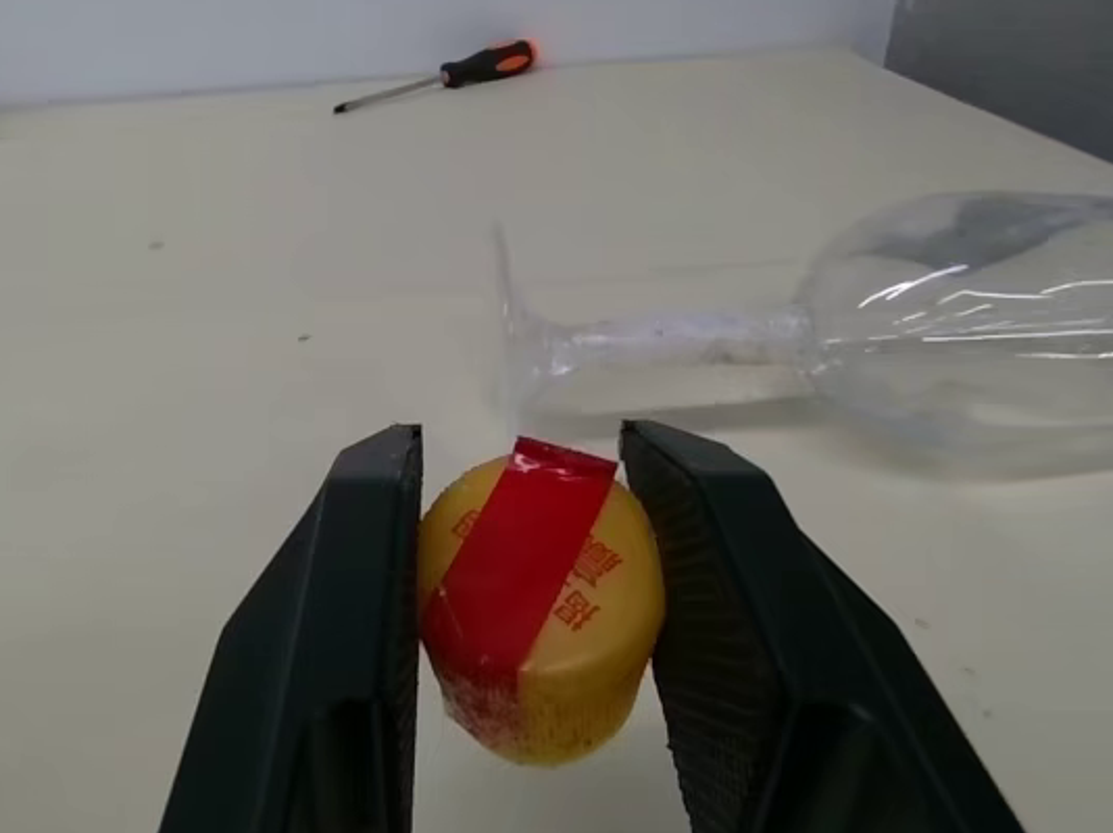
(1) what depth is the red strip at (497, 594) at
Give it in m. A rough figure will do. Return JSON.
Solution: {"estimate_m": 0.08}
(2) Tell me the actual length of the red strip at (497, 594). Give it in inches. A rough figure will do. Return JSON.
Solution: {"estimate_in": 1}
